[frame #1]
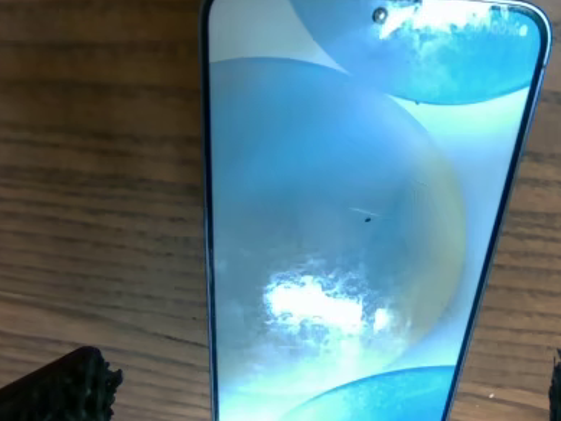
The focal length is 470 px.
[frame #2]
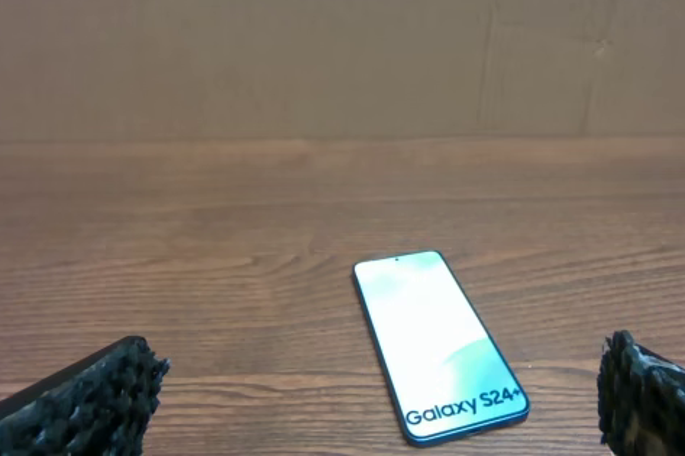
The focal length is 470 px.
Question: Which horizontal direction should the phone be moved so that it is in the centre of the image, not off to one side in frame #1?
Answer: left

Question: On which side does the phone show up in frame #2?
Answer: right

